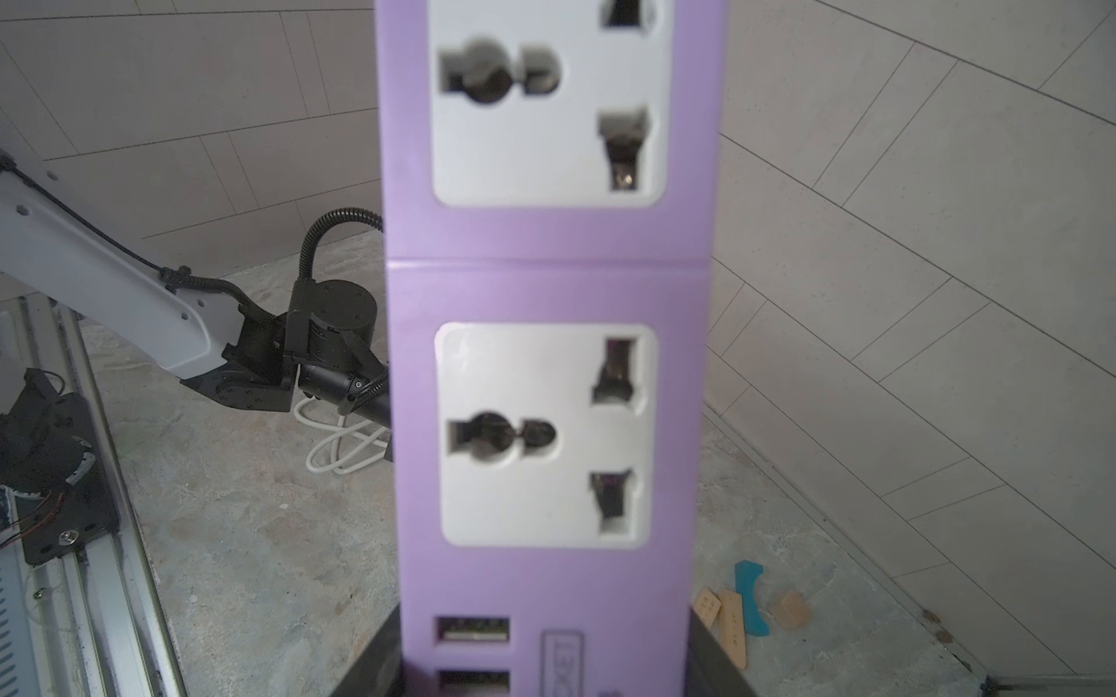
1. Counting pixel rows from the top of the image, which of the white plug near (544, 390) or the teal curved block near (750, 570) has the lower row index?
The white plug.
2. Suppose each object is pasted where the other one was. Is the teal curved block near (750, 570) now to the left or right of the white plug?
Left.
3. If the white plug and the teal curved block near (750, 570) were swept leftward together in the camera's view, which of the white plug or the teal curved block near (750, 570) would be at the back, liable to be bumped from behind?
The teal curved block.
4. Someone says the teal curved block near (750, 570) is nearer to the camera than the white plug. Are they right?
No.
